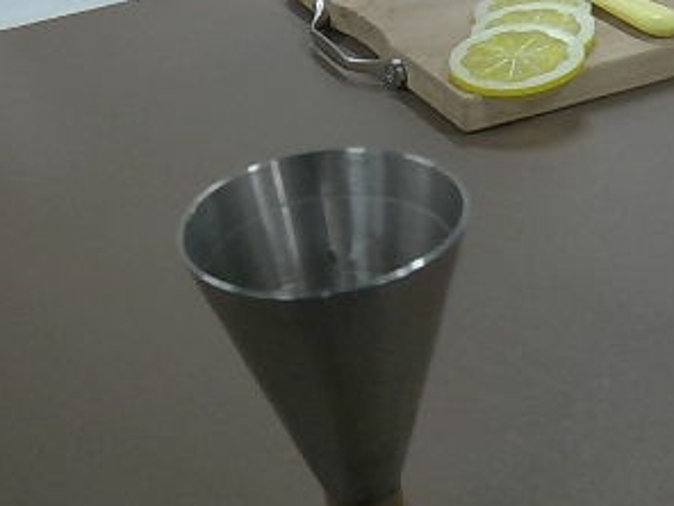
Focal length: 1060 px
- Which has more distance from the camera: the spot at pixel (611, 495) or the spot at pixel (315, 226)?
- The spot at pixel (611, 495).
